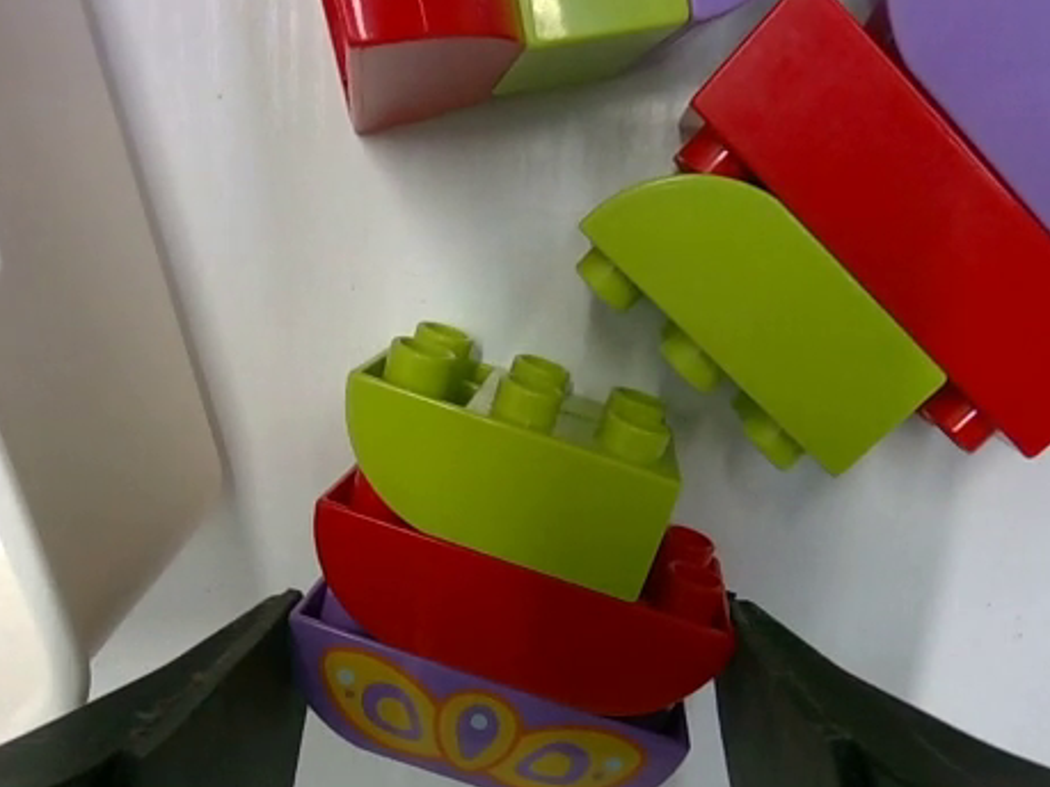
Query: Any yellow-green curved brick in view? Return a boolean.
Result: True
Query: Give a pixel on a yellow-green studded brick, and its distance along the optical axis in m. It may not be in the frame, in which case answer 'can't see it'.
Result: (511, 458), 0.12 m
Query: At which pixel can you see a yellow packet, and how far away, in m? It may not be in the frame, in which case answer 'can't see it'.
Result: can't see it
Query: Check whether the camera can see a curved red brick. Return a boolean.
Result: True
